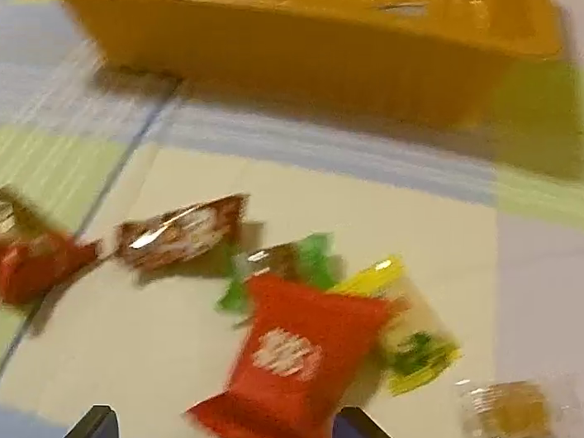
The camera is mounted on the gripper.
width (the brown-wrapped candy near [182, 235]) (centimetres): 2.0
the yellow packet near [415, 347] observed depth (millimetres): 194
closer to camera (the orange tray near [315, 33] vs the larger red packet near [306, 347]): larger red packet
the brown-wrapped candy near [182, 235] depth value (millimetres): 228
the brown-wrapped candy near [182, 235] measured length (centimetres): 5.0
